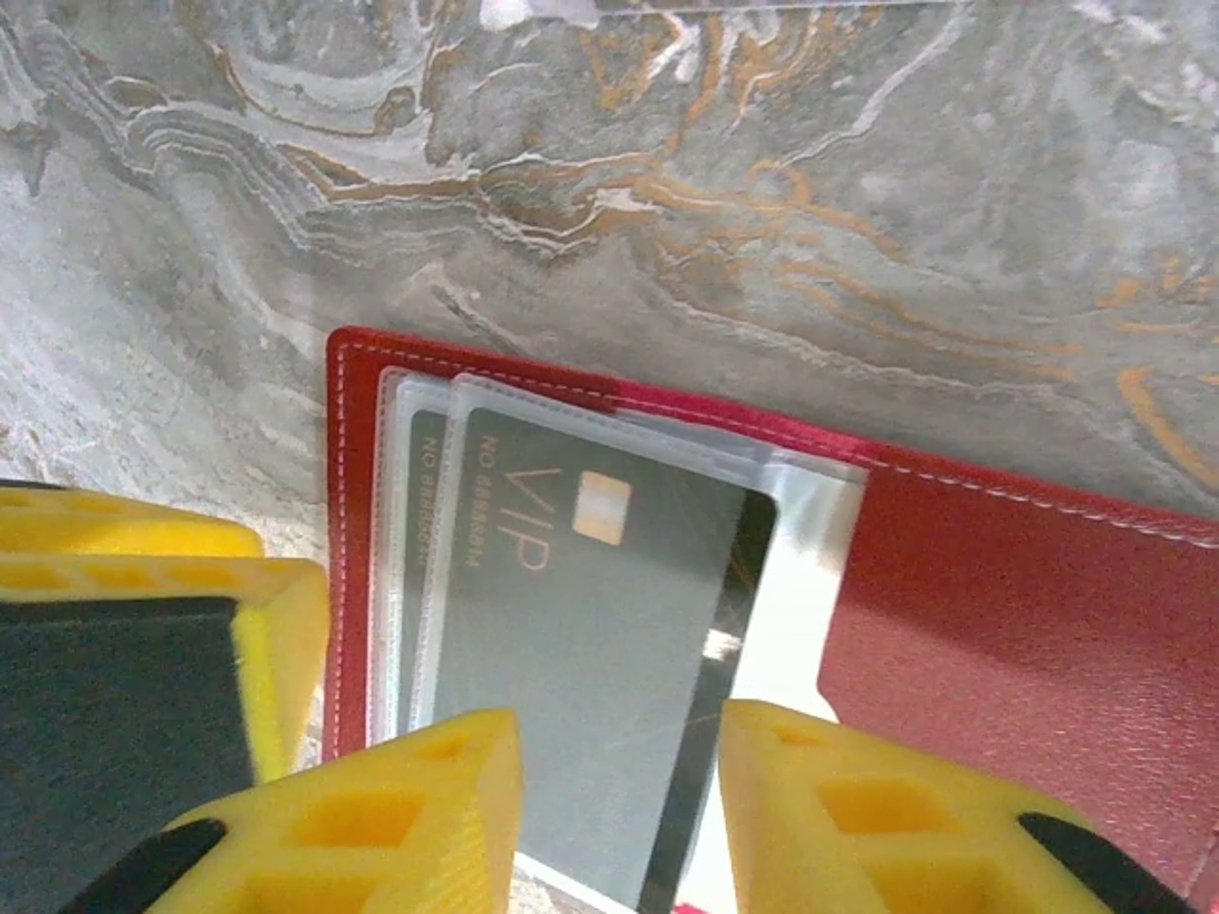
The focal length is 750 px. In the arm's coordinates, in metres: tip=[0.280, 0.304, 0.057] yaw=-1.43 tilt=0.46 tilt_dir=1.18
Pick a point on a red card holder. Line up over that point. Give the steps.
Red card holder: at (1029, 612)
Spot straight below the gripper: (702, 625)
Gap right in the picture ~ 0.049 m
Gap up in the picture ~ 0.009 m
Picture right, in the arm's axes = (cos(yaw), sin(yaw)) = (cos(-1.43), sin(-1.43)) = (0.140, -0.990)
Picture up, in the arm's axes = (-sin(yaw), cos(yaw)) = (0.990, 0.140)
Move = gap right * picture right + gap up * picture up = 0.049 * (0.140, -0.990) + 0.009 * (0.990, 0.140) = (0.016, -0.047) m
Target = tip + move = (0.280, 0.304) + (0.016, -0.047) = (0.296, 0.257) m
Distance to move = sqrt(0.016**2 + (-0.047)**2) = 0.050 m
Lined up before moving (within 0.02 m)? 0.050 >= 0.02, so no
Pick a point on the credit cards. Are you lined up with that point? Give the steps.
Credit cards: at (591, 648)
Spot straight below the gripper: (702, 625)
Gap right in the picture ~ -0.020 m
Gap up in the picture ~ -0.007 m
Picture right, in the arm's axes = (cos(yaw), sin(yaw)) = (cos(-1.43), sin(-1.43)) = (0.140, -0.990)
Picture up, in the arm's axes = (-sin(yaw), cos(yaw)) = (0.990, 0.140)
Move = gap right * picture right + gap up * picture up = -0.020 * (0.140, -0.990) + (-0.007) * (0.990, 0.140) = (-0.010, 0.019) m
Target = tip + move = (0.280, 0.304) + (-0.010, 0.019) = (0.270, 0.323) m
Distance to move = sqrt((-0.010)**2 + 0.019**2) = 0.021 m
Lined up (within 0.02 m)? 0.021 >= 0.02, so no
